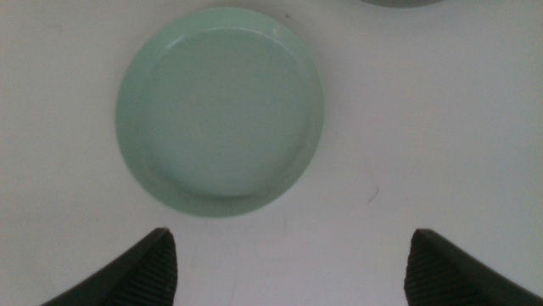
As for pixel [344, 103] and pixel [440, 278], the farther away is pixel [344, 103].
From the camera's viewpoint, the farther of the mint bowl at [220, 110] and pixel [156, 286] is the mint bowl at [220, 110].
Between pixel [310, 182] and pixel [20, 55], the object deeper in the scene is pixel [20, 55].
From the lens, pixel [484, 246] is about 31 centimeters away.
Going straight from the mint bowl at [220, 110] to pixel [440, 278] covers 28 centimeters.
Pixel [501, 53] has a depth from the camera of 33 centimeters.
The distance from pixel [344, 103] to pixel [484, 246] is 16 centimeters.
